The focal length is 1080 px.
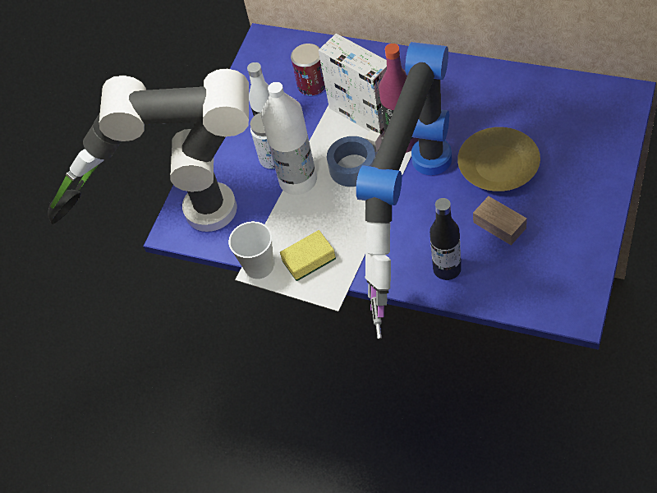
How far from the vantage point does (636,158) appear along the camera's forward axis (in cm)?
238.8

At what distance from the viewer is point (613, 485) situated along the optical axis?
287.2 cm

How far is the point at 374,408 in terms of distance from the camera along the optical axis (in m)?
3.08

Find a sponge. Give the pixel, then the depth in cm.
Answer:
(307, 255), 230.7 cm

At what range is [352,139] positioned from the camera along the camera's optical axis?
245.6 centimetres

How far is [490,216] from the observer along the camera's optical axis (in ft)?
7.57

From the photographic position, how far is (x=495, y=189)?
2.36 meters

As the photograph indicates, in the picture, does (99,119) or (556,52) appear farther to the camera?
(556,52)

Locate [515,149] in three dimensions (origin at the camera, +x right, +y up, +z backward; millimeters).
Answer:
(421, 218, -2438)

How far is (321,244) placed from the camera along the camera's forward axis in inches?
91.24

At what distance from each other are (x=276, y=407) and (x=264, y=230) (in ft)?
3.18

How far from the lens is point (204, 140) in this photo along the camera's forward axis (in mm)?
2204

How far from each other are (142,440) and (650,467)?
141.7 centimetres

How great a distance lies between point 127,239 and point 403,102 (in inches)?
63.76

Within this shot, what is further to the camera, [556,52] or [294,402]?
[294,402]

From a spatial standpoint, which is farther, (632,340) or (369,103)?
(632,340)

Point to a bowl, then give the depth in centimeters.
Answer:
[63,205], 244.3 centimeters

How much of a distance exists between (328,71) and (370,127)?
16.4 centimetres

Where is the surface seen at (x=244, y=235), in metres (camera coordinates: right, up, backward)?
(-0.180, 0.024, -2.312)
